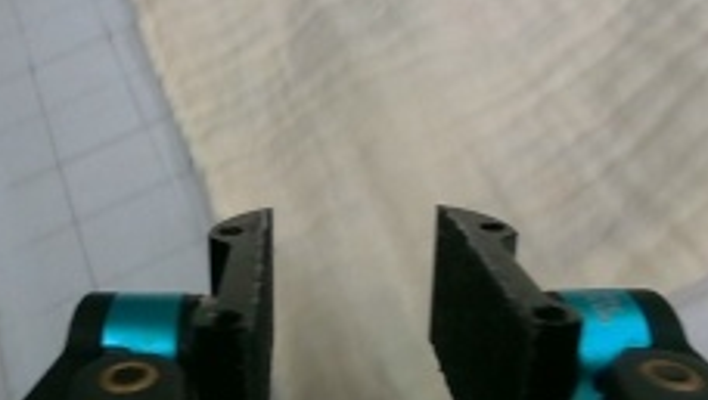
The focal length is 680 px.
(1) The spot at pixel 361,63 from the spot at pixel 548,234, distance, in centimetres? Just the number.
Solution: 6.6
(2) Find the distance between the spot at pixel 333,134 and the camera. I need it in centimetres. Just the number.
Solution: 16.4
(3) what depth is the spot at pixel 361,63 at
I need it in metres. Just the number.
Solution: 0.177
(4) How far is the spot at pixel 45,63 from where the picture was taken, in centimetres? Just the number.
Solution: 18.8
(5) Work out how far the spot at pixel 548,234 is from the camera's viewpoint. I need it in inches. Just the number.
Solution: 5.7
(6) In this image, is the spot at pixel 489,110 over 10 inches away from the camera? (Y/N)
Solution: N
